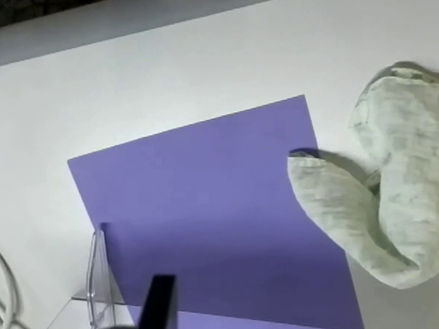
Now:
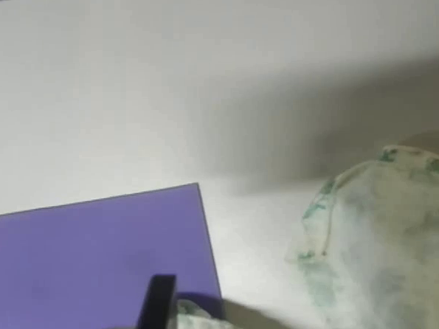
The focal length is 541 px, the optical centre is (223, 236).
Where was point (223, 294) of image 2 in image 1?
[319, 147]
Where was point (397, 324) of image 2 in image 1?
[397, 145]
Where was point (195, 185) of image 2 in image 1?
[302, 95]
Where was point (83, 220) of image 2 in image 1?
[249, 118]
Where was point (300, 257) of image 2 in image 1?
[355, 125]
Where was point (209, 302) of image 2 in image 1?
[312, 151]
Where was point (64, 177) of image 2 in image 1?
[239, 98]
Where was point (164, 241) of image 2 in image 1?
[289, 124]
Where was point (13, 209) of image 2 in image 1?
[215, 116]
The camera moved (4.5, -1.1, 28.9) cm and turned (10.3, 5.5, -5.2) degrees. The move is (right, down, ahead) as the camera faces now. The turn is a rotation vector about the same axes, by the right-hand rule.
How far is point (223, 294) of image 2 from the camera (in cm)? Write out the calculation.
In image 1: (319, 147)
Lens distortion: small
With the camera's turn undone = (319, 147) rotated by (-10.3, -5.5, 5.2) degrees = (268, 252)
Parallax in x = 268 - 223 = 45 px
Pixels from centre = 268 - 223 = 45 px
Depth = (focal length * move right - pixels from centre * move ahead) / parallax = (541 * 4.5 - 45 * 28.9) / 45 = (2434.5 - 1300.5) / 45 = 1134 / 45 = 25.2 cm
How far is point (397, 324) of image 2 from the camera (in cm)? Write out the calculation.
In image 1: (397, 145)
Lens distortion: small
With the camera's turn undone = (397, 145) rotated by (-10.3, -5.5, 5.2) degrees = (342, 257)
Parallax in y = 257 - 324 = -67 px
Pixels from centre = 257 - 236 = 21 px
Depth = (focal length * move down - pixels from centre * move ahead) / parallax = (541 * (-1.1) - 21 * 28.9) / (-67) = (-595.1 - 606.9) / (-67) = -1202 / (-67) = 17.9 cm
